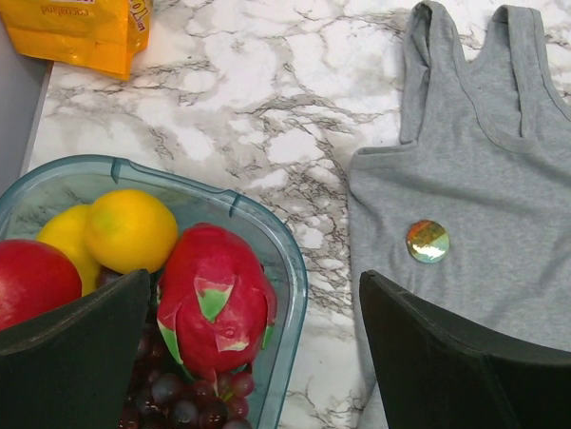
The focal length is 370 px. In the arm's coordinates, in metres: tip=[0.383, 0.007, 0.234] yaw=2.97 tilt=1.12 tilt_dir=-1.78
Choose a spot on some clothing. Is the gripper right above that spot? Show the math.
Clothing: pixel (496, 171)
Spot straight below the gripper: (249, 300)
Gap right in the image ≈ 0.268 m
Gap up in the image ≈ 0.143 m
Image right, in the arm's axes = (cos(yaw), sin(yaw)) = (cos(2.97), sin(2.97)) = (-0.985, 0.171)
Image up, in the arm's axes = (-sin(yaw), cos(yaw)) = (-0.171, -0.985)
Move = gap right · image right + gap up · image up = 0.268 · (-0.985, 0.171) + 0.143 · (-0.171, -0.985) = (-0.288, -0.095) m
Target = tip + move = (0.383, 0.007) + (-0.288, -0.095) = (0.095, -0.088) m
Length of the move = √((-0.288)² + (-0.095)²) = 0.303 m
Lined up (within 0.02 m)? 0.303 ≥ 0.02, so no
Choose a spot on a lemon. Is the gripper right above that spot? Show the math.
Lemon: pixel (129, 228)
Spot straight below the gripper: (249, 300)
Gap right in the image ≈ -0.088 m
Gap up in the image ≈ 0.050 m
Image right, in the arm's axes = (cos(yaw), sin(yaw)) = (cos(2.97), sin(2.97)) = (-0.985, 0.171)
Image up, in the arm's axes = (-sin(yaw), cos(yaw)) = (-0.171, -0.985)
Move = gap right · image right + gap up · image up = -0.088 · (-0.985, 0.171) + 0.050 · (-0.171, -0.985) = (0.078, -0.064) m
Target = tip + move = (0.383, 0.007) + (0.078, -0.064) = (0.461, -0.057) m
Length of the move = √(0.078² + (-0.064)²) = 0.101 m
Lined up (within 0.02 m)? 0.101 ≥ 0.02, so no
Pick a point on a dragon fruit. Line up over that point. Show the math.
Dragon fruit: pixel (216, 300)
Spot straight below the gripper: (249, 300)
Gap right in the image ≈ -0.023 m
Gap up in the image ≈ -0.001 m
Image right, in the arm's axes = (cos(yaw), sin(yaw)) = (cos(2.97), sin(2.97)) = (-0.985, 0.171)
Image up, in the arm's axes = (-sin(yaw), cos(yaw)) = (-0.171, -0.985)
Move = gap right · image right + gap up · image up = -0.023 · (-0.985, 0.171) + (-0.001) · (-0.171, -0.985) = (0.023, -0.003) m
Target = tip + move = (0.383, 0.007) + (0.023, -0.003) = (0.406, 0.004) m
Length of the move = √(0.023² + (-0.003)²) = 0.023 m
Lined up to begin with (within 0.02 m)? 0.023 ≥ 0.02, so no
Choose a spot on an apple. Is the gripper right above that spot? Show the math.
Apple: pixel (11, 286)
Spot straight below the gripper: (249, 300)
Gap right in the image ≈ -0.147 m
Gap up in the image ≈ 0.004 m
Image right, in the arm's axes = (cos(yaw), sin(yaw)) = (cos(2.97), sin(2.97)) = (-0.985, 0.171)
Image up, in the arm's axes = (-sin(yaw), cos(yaw)) = (-0.171, -0.985)
Move = gap right · image right + gap up · image up = -0.147 · (-0.985, 0.171) + 0.004 · (-0.171, -0.985) = (0.144, -0.029) m
Target = tip + move = (0.383, 0.007) + (0.144, -0.029) = (0.527, -0.022) m
Length of the move = √(0.144² + (-0.029)²) = 0.147 m
Lined up (within 0.02 m)? 0.147 ≥ 0.02, so no
